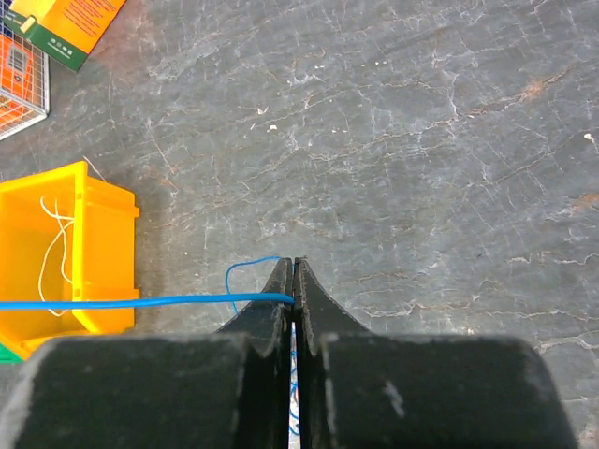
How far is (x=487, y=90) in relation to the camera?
1.013 ft

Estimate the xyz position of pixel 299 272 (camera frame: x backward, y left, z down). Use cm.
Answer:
(-12.9, -0.1, 1.7)

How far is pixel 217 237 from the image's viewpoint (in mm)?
365

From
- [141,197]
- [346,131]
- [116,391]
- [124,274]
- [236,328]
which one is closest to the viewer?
[116,391]

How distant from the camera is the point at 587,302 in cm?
25.6

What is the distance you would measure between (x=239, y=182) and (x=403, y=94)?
6.98 inches

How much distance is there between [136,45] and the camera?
18.18 inches

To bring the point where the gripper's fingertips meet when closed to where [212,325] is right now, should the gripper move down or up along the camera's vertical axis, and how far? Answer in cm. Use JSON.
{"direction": "down", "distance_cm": 7.7}

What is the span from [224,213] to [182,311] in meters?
0.11

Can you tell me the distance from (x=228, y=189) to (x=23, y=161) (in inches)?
12.79

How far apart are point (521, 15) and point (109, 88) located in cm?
45.9

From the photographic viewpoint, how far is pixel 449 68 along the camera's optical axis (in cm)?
32.3

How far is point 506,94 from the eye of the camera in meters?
0.30

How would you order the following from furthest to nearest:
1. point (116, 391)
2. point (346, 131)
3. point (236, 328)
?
point (346, 131), point (236, 328), point (116, 391)

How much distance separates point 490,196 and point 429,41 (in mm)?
157

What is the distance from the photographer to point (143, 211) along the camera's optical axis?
40.2 centimetres

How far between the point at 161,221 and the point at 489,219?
1.036 ft

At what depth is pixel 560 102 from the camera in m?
0.29

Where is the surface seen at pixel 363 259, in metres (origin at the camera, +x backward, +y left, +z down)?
(-0.314, -0.056, 0.030)

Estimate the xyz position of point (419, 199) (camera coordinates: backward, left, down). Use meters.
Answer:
(-0.308, -0.103, -0.021)

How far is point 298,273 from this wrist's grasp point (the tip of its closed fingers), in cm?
2.1

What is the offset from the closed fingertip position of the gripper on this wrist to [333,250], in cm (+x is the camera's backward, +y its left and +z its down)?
(-17.4, -3.4, 0.4)

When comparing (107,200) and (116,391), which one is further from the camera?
(107,200)

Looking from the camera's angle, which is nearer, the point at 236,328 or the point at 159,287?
the point at 236,328

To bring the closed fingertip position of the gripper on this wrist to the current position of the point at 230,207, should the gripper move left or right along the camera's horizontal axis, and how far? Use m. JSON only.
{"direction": "left", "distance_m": 0.065}

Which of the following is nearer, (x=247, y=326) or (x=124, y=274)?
(x=247, y=326)

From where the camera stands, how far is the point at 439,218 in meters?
0.30
